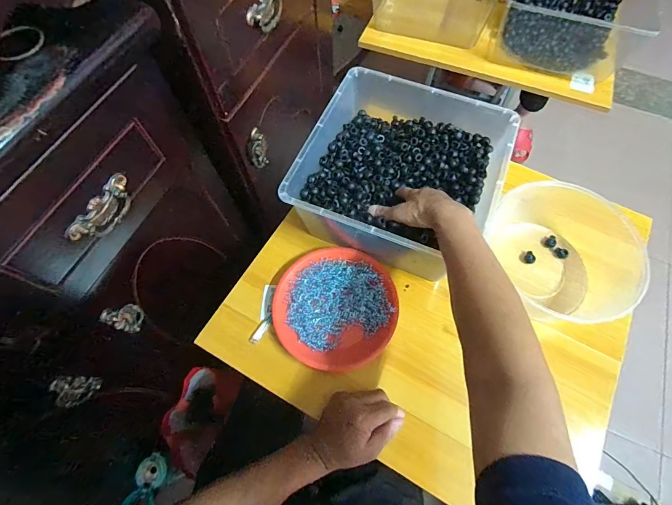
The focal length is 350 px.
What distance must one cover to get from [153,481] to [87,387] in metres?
0.36

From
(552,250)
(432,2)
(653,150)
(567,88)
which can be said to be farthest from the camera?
(653,150)

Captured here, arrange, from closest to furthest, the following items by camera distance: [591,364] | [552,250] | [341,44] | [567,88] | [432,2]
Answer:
[591,364]
[552,250]
[567,88]
[432,2]
[341,44]

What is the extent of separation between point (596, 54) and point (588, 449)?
88.5 cm

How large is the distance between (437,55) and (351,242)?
601 mm

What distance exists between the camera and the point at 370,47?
2.921 ft

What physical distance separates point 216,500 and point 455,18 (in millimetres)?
1110

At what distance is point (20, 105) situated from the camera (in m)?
0.29

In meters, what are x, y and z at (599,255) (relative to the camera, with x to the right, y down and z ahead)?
(0.439, 0.005, 0.561)

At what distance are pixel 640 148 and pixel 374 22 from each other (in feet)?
3.89

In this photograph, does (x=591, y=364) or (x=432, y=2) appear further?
(x=432, y=2)

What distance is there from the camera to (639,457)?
1.07 meters

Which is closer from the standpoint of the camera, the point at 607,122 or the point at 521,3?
the point at 521,3

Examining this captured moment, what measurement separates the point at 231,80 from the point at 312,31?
27.5 cm

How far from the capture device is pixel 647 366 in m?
1.12

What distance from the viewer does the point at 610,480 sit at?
72.1 cm

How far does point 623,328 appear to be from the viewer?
52.4 cm

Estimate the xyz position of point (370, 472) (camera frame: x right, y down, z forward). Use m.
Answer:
(0.057, 0.362, 0.575)

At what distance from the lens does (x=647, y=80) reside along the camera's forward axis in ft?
4.87

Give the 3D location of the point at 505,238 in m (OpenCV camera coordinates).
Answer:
(0.316, -0.027, 0.632)

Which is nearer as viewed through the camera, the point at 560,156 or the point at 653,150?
the point at 653,150

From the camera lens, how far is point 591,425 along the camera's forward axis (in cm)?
51.6

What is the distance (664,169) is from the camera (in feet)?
4.16
